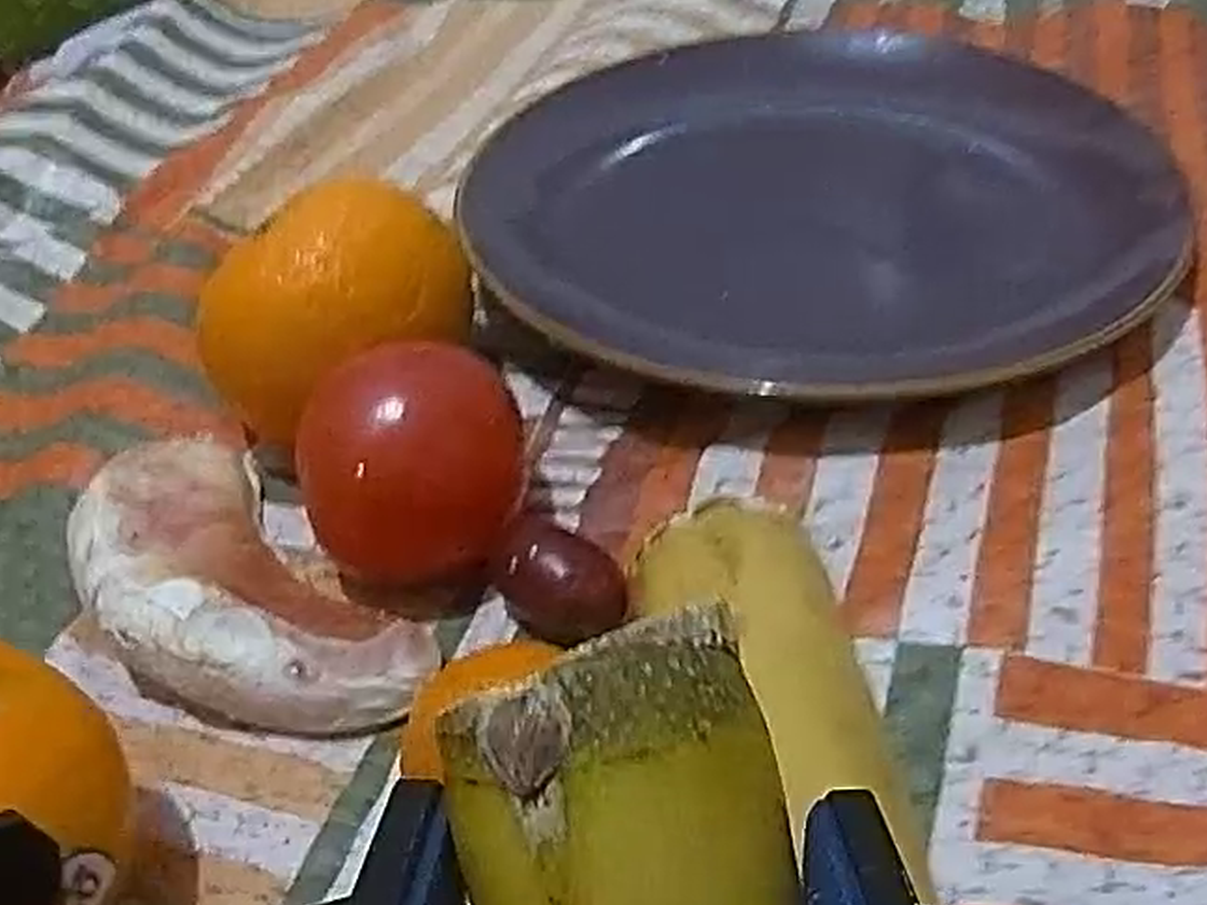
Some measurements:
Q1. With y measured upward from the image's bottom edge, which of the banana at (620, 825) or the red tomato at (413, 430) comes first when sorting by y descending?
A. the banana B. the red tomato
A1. B

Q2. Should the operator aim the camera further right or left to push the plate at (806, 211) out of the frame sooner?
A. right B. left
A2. B

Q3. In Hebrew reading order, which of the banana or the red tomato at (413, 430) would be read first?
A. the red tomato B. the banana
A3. B

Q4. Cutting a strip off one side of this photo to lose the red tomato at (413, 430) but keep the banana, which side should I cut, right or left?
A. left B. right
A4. A

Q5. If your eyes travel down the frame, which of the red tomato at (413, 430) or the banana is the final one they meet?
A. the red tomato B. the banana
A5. B

